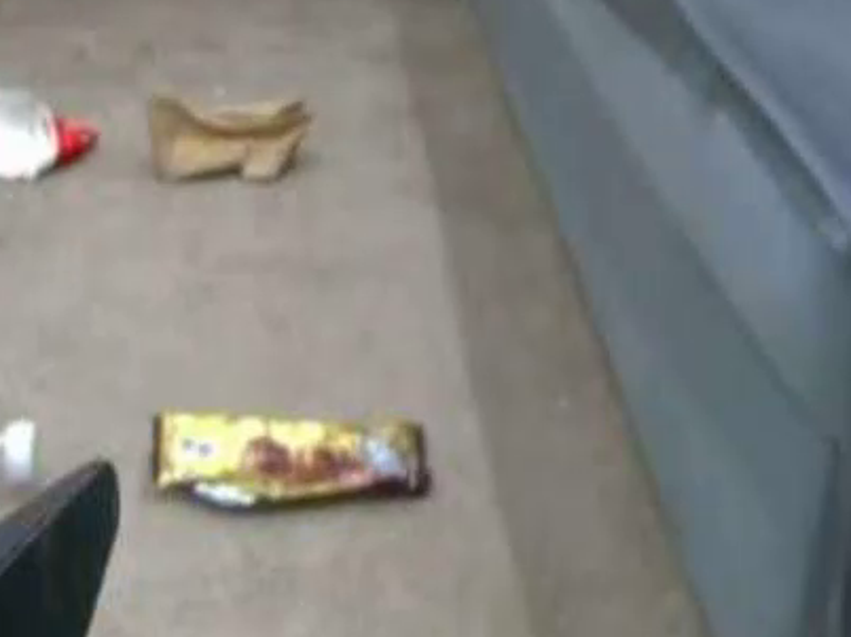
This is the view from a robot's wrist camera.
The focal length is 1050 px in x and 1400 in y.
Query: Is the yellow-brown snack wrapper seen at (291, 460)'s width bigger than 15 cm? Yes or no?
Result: No.
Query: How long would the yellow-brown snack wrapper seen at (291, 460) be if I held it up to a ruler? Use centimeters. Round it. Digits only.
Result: 20
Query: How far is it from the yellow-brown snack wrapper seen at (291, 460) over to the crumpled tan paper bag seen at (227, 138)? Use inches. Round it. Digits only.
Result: 20
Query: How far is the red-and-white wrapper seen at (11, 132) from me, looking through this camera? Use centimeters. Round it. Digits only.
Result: 117
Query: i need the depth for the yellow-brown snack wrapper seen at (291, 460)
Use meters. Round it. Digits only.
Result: 0.78
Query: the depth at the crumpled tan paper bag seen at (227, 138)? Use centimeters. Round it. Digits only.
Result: 120
